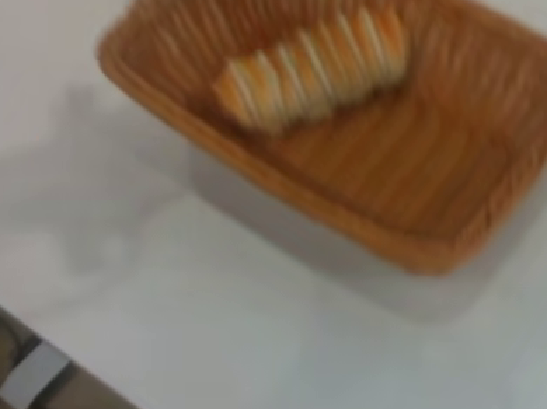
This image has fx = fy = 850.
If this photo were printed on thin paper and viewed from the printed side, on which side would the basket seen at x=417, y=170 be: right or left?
right
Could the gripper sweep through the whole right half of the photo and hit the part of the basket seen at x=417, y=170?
yes
